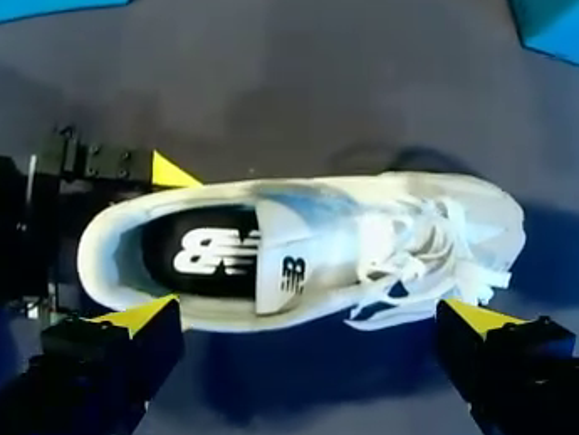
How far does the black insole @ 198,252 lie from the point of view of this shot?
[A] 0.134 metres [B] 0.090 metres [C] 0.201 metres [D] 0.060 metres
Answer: C
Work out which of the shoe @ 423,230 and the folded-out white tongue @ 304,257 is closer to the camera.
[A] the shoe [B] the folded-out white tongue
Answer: B
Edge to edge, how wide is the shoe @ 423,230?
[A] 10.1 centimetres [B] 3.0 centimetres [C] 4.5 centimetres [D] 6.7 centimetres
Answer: D
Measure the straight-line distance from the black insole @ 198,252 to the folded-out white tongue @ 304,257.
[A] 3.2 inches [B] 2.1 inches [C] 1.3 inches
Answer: A
